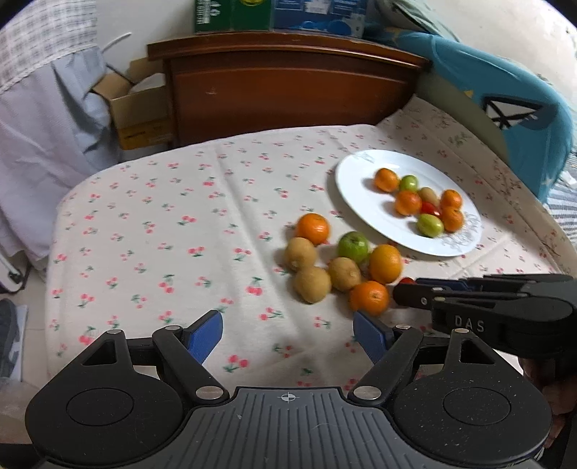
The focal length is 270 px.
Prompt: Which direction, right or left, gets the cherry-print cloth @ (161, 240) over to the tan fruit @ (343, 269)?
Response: right

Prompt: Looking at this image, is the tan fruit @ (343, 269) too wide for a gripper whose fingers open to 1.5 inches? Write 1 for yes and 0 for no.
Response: 0

